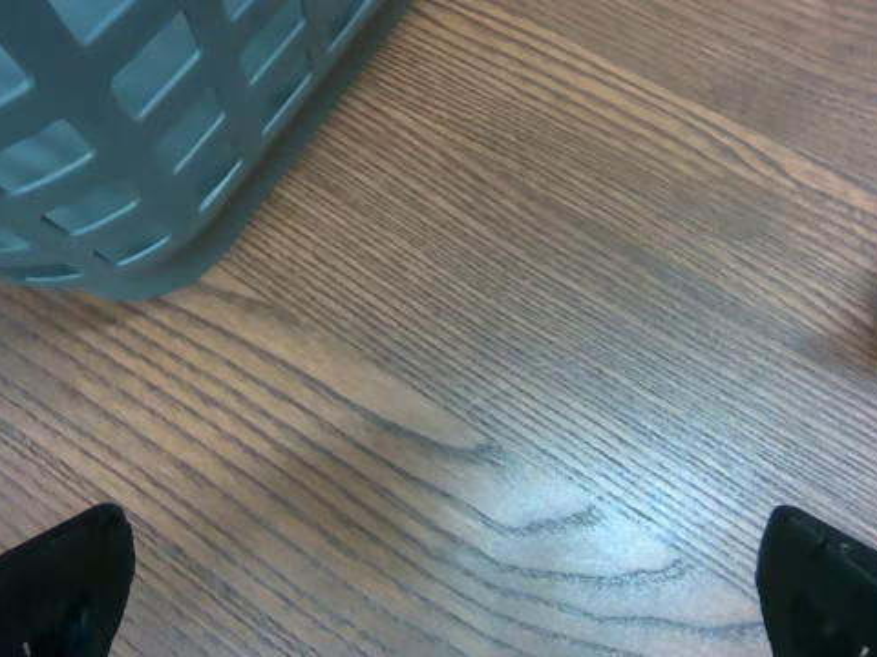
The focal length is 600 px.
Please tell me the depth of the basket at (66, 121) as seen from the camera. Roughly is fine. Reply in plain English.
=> Roughly 12 cm from the viewpoint.
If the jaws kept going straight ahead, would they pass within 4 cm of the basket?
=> No.
